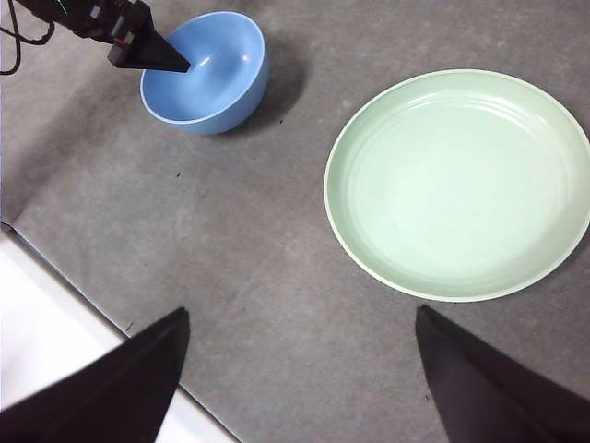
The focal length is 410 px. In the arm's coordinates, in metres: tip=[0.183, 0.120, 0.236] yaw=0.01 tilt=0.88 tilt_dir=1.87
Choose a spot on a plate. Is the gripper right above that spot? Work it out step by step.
Plate: at (456, 185)
Spot straight below the gripper: (396, 384)
Gap right in the picture ≈ 0.065 m
Gap up in the picture ≈ 0.151 m
Picture right, in the arm's axes = (cos(yaw), sin(yaw)) = (cos(0.01), sin(0.01)) = (1.000, 0.010)
Picture up, in the arm's axes = (-sin(yaw), cos(yaw)) = (-0.010, 1.000)
Move = gap right × picture right + gap up × picture up = 0.065 × (1.000, 0.010) + 0.151 × (-0.010, 1.000) = (0.063, 0.152) m
Goal = tip + move = (0.183, 0.120) + (0.063, 0.152) = (0.246, 0.272) m
Length of the move = √(0.063² + 0.152²) = 0.165 m
Lined up (within 0.02 m)? 0.165 ≥ 0.02, so no
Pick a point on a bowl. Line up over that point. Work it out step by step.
Bowl: at (207, 69)
Spot straight below the gripper: (396, 384)
Gap right in the picture ≈ -0.173 m
Gap up in the picture ≈ 0.330 m
Picture right, in the arm's axes = (cos(yaw), sin(yaw)) = (cos(0.01), sin(0.01)) = (1.000, 0.010)
Picture up, in the arm's axes = (-sin(yaw), cos(yaw)) = (-0.010, 1.000)
Move = gap right × picture right + gap up × picture up = -0.173 × (1.000, 0.010) + 0.330 × (-0.010, 1.000) = (-0.176, 0.328) m
Goal = tip + move = (0.183, 0.120) + (-0.176, 0.328) = (0.007, 0.448) m
Length of the move = √((-0.176)² + 0.328²) = 0.372 m
Lined up already (within 0.02 m)? 0.372 ≥ 0.02, so no
